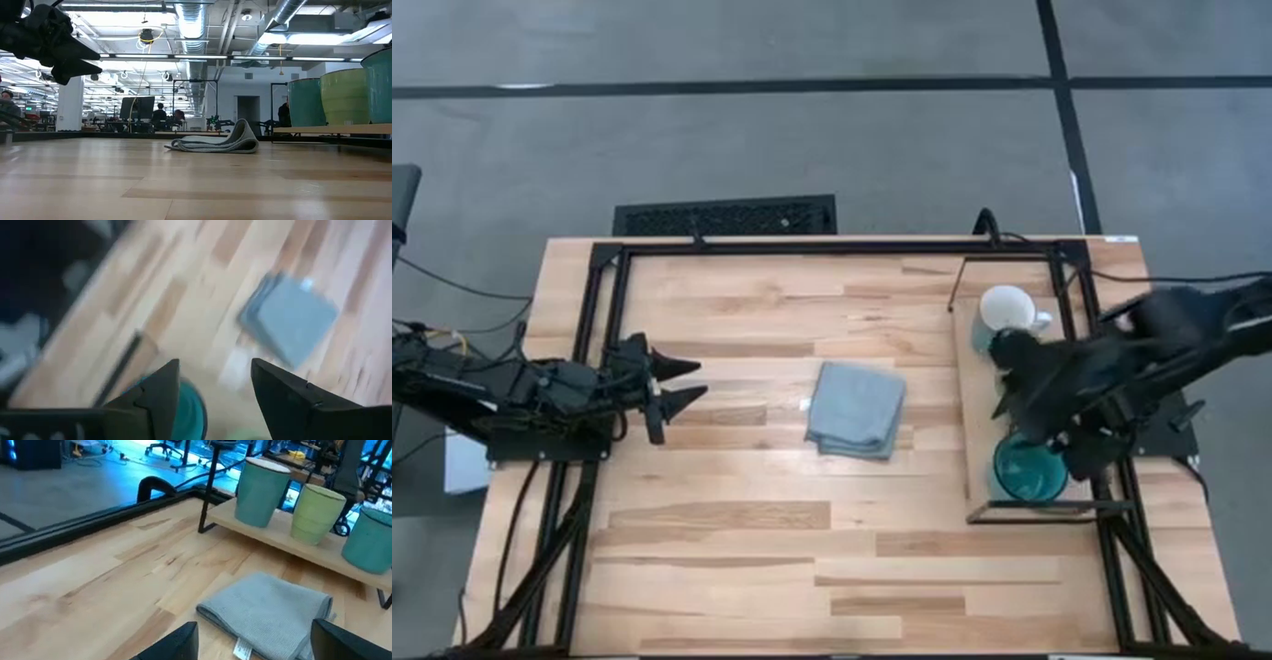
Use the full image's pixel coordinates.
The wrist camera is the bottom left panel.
Is the cloth located at <269, 620> beyond where the jaws end up after a 10 cm advance along their pointing direction?
yes
How far should the hand move laterally to line up with the cloth located at <269, 620>? Use cm. A rough figure will do.
4 to the right
